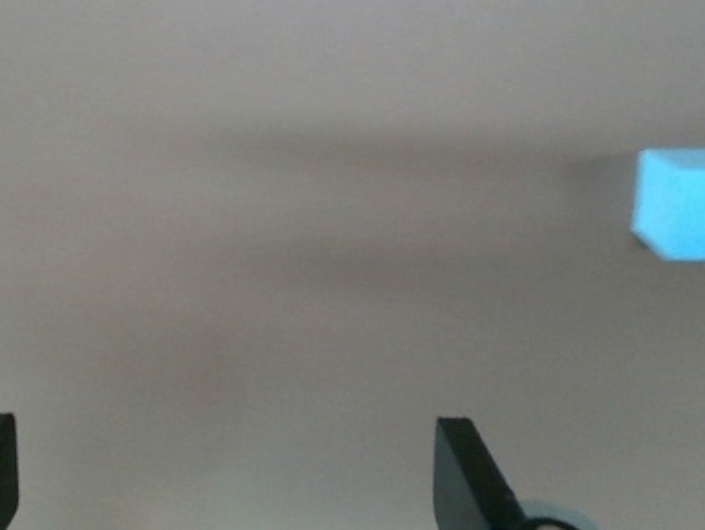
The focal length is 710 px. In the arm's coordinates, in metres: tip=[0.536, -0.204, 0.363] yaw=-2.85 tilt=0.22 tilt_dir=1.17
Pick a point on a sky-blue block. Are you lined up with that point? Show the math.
Sky-blue block: pixel (704, 200)
Spot straight below the gripper: (330, 116)
Error right in the picture ≈ 0.243 m
Error up in the picture ≈ -0.044 m
Picture right, in the arm's axes = (cos(yaw), sin(yaw)) = (cos(-2.85), sin(-2.85)) = (-0.958, -0.287)
Picture up, in the arm's axes = (-sin(yaw), cos(yaw)) = (0.287, -0.958)
Move = error right × picture right + error up × picture up = 0.243 × (-0.958, -0.287) + (-0.044) × (0.287, -0.958) = (-0.245, -0.028) m
New position = tip + move = (0.536, -0.204) + (-0.245, -0.028) = (0.291, -0.232) m
Distance to move = √((-0.245)² + (-0.028)²) = 0.247 m
Lined up (within 0.02 m)? 0.247 ≥ 0.02, so no
